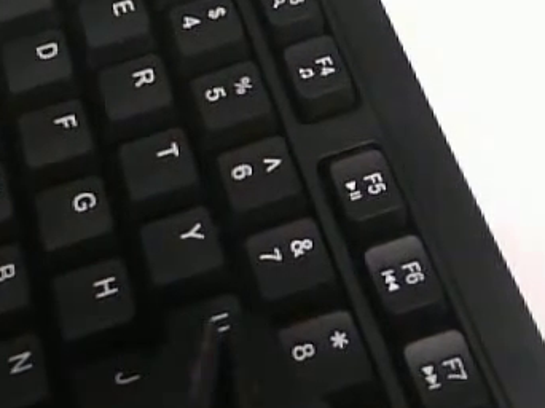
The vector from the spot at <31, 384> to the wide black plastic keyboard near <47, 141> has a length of 5.0 cm.
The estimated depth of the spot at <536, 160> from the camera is 18.5 cm.
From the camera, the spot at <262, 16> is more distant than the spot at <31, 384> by 3.0 cm.
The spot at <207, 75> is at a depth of 16.6 cm.
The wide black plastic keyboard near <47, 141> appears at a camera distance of 16.2 cm.
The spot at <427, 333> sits 14.5 cm from the camera.
